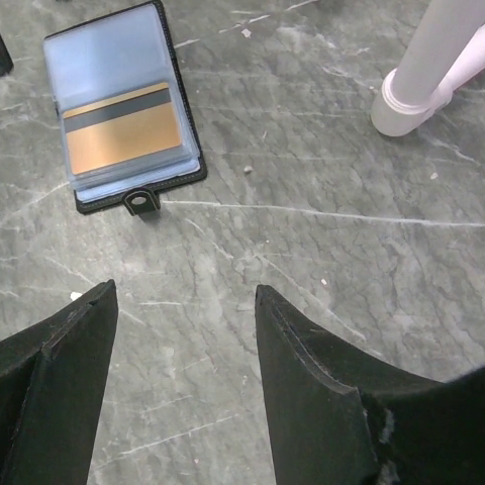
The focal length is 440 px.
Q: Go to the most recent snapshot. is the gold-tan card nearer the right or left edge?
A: Left.
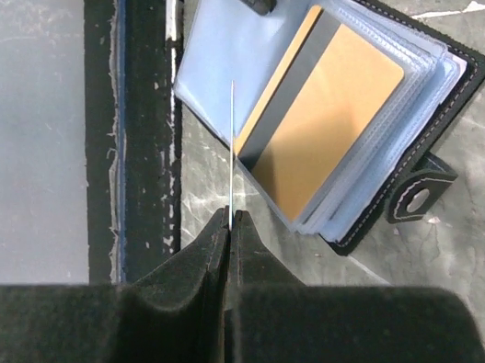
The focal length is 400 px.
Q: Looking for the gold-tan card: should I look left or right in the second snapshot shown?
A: Right.
